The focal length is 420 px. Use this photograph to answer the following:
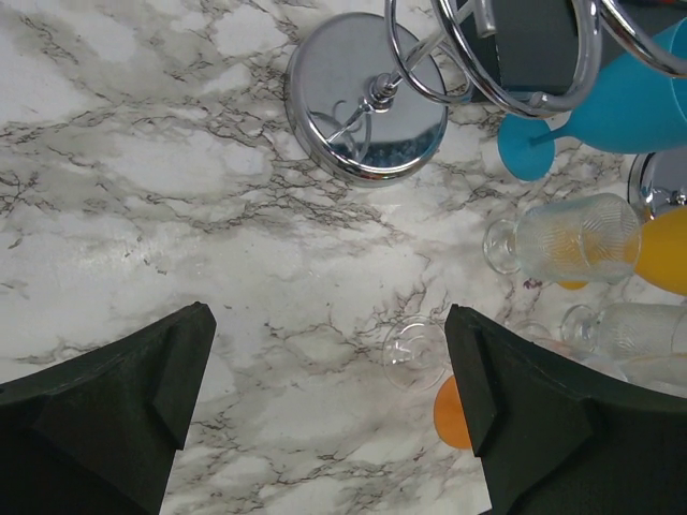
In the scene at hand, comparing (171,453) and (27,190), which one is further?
(27,190)

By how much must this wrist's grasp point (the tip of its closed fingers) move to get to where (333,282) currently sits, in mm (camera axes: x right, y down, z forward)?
(-5, -2, 206)

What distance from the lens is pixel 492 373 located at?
10.8cm

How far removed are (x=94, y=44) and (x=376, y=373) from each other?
333mm

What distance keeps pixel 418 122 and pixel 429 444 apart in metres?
0.290

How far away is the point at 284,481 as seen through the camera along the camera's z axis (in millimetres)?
336

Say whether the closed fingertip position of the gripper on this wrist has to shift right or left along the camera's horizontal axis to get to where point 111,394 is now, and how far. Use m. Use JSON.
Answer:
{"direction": "left", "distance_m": 0.043}

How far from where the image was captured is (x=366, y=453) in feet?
1.187

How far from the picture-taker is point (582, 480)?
6.8 cm

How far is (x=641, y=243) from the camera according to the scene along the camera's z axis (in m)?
0.327

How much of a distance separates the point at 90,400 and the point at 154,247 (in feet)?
0.809

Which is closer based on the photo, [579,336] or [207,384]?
[207,384]

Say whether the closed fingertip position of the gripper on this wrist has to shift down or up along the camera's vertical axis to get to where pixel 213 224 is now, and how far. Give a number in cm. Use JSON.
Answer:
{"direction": "up", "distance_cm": 4.8}

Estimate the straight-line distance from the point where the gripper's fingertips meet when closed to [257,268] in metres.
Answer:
0.195

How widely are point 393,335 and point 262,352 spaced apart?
0.116m

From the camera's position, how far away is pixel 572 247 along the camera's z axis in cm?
31.1

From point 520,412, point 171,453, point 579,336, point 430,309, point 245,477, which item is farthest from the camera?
point 579,336

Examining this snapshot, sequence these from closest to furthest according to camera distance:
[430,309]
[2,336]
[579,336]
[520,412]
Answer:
[520,412]
[2,336]
[430,309]
[579,336]

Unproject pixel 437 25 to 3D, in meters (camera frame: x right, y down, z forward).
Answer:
(0.087, -0.228, 0.401)

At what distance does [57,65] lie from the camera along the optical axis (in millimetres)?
288

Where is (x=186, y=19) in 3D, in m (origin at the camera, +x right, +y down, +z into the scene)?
(-0.123, -0.186, 0.319)

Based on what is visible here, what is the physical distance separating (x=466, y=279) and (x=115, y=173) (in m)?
0.310

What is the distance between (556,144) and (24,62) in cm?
47.7

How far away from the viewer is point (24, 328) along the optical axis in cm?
27.6

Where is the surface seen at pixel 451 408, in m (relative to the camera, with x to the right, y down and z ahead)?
(0.097, 0.136, 0.391)

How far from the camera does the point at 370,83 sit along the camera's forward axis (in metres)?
0.344

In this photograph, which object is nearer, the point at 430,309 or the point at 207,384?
the point at 207,384
